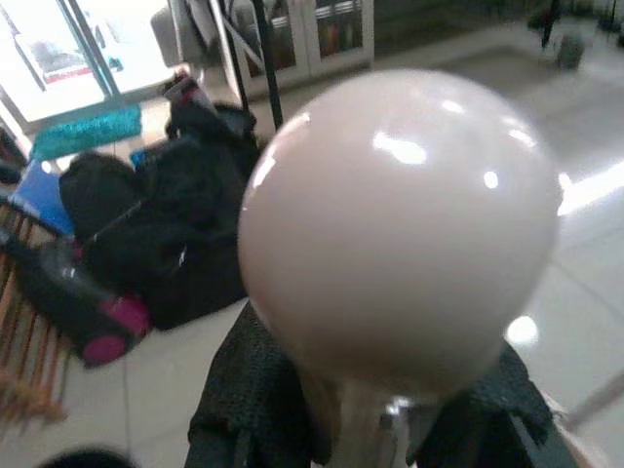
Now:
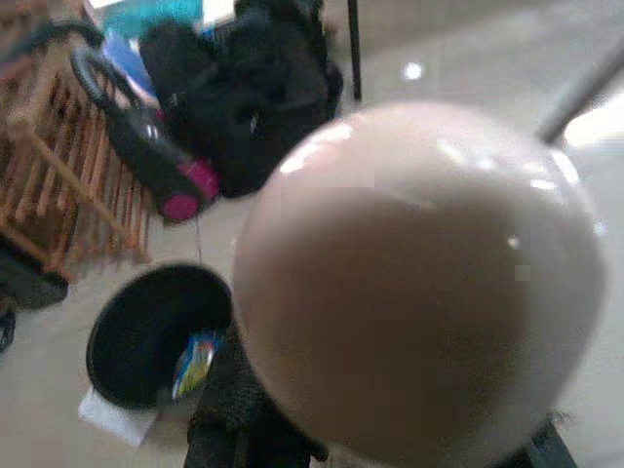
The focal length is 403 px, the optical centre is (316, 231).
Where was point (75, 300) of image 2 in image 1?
out of view
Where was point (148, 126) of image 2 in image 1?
[64, 267]
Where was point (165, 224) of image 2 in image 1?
[87, 368]
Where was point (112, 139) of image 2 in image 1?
[21, 286]
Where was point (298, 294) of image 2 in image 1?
moved
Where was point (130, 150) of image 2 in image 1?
[42, 295]
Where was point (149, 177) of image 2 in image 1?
[66, 322]
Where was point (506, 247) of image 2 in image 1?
moved
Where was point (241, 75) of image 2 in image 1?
[167, 207]
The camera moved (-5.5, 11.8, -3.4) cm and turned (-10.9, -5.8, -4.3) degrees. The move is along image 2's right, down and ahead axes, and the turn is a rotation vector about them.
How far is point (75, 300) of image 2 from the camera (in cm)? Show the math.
Match in image 1: out of view, so can't triangulate
Estimated depth ≈ 98.9 cm
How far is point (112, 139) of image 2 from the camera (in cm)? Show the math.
Match in image 1: (21, 286)
Lens distortion: small
With the camera's turn undone = (21, 286) rotated by (10.9, 5.8, 4.3) degrees = (80, 189)
Parallax in y = 189 - 139 = 50 px
Pixels from centre = 189 - 231 = -42 px
Depth = (focal length * move down - pixels from centre * move ahead) / parallax = (403 * 11.8 - (-42) * (-3.4)) / 50 = (4755.4 - 142.8) / 50 = 4612.6 / 50 = 92.3 cm
